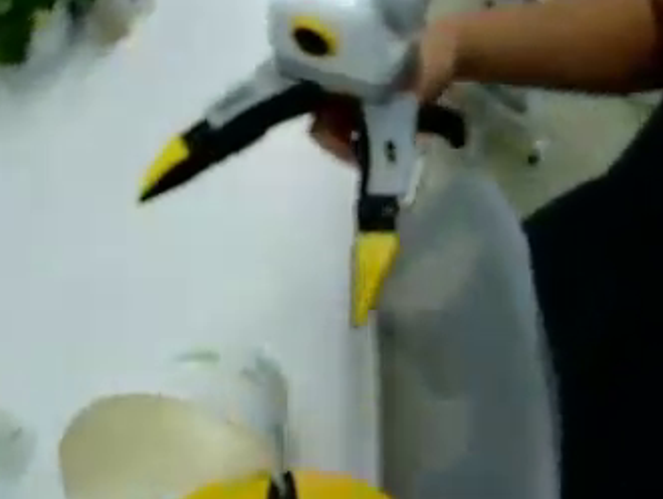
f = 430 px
Point [290, 343] from point [147, 200], distance? [cm]
=> approx. 23.2 centimetres
Work out which of point [109, 151] and point [497, 328] is closer to the camera.
=> point [497, 328]
What is the distance between the camera and point [517, 298]? [cm]
=> approx. 34.7 centimetres
In this image, which is closer: point [125, 174] or point [290, 343]?
=> point [290, 343]
How far do you reckon point [125, 174] is from point [497, 328]? [cm]
=> approx. 48.3 centimetres
